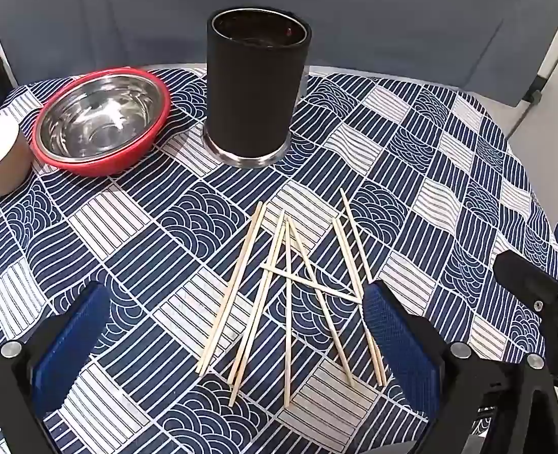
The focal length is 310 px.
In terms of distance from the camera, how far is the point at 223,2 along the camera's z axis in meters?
0.371

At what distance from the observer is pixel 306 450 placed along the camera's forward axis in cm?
23.9

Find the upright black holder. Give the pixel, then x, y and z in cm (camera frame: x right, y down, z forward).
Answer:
(255, 88), at (-2.0, -13.5, 28.6)

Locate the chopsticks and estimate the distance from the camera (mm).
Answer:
(288,297), 307 mm

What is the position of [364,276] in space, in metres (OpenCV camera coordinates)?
(0.095, 0.055, 0.337)

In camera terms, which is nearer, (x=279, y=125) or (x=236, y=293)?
(x=236, y=293)

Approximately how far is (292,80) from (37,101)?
42.7cm

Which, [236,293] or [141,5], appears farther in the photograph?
[141,5]

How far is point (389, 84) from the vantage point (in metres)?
0.524

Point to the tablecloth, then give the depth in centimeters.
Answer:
[153,220], 32.5 centimeters

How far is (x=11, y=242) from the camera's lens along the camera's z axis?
0.885 ft

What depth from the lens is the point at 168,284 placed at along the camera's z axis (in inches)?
11.57

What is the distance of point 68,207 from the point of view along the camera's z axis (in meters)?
0.308

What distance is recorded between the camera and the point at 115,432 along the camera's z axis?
213 mm

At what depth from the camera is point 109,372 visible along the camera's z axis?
0.238 metres

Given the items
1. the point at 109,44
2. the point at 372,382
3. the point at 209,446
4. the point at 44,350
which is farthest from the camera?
the point at 109,44

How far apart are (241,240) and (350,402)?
0.204 meters

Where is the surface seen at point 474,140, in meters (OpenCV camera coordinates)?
(0.390, -0.155, 0.512)

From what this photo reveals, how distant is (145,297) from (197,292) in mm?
52

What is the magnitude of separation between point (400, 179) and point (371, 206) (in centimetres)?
7.5
